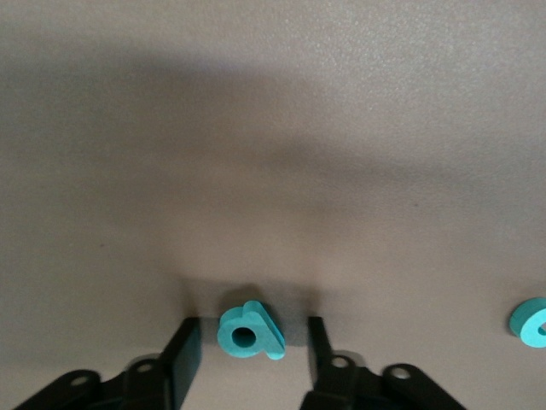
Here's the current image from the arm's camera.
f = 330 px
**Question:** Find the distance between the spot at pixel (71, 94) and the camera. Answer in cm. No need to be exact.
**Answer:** It's about 11 cm away.

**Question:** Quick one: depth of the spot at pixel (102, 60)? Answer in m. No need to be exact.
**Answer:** I'd estimate 0.11 m.

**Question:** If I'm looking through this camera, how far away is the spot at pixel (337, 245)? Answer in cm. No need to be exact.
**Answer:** It's roughly 14 cm from the lens.

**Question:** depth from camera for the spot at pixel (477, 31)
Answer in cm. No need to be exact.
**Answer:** Looks like 11 cm.

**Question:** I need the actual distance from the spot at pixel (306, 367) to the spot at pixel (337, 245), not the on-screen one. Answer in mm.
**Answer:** Around 71 mm, point to point.

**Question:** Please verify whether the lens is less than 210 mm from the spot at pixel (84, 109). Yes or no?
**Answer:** yes

